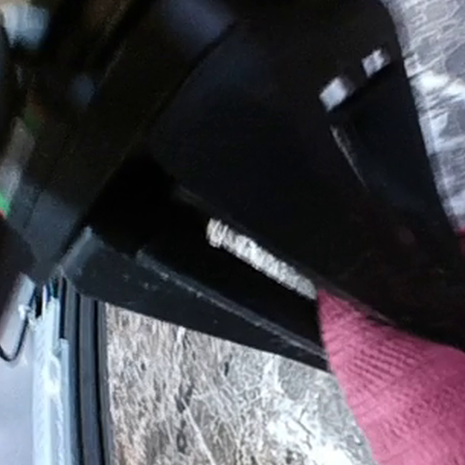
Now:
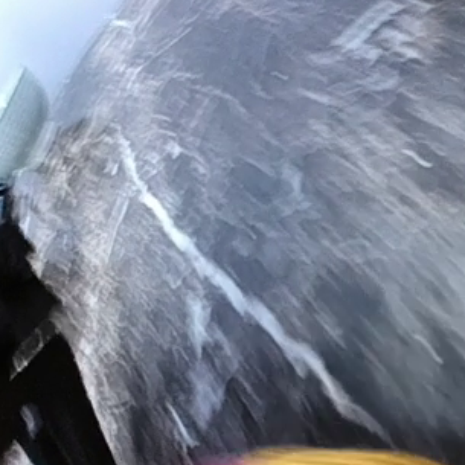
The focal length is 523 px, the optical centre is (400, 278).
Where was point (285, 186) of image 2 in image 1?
out of view
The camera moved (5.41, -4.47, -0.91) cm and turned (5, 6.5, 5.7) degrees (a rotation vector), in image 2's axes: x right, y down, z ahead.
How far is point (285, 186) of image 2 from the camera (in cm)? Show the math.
Same point in image 1: out of view, so can't triangulate
Estimated depth ≈ 16.0 cm
